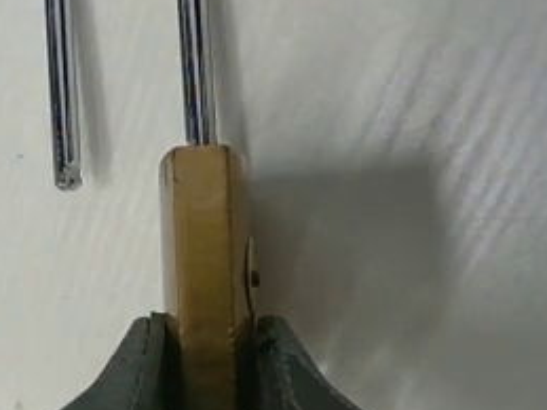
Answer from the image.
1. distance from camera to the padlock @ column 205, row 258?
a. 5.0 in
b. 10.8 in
a
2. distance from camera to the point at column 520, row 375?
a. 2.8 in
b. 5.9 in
b
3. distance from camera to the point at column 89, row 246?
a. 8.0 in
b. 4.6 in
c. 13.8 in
a
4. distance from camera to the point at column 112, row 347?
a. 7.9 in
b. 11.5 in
a
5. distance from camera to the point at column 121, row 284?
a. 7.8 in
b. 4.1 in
a
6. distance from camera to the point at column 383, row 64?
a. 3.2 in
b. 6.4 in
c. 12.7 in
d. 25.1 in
b
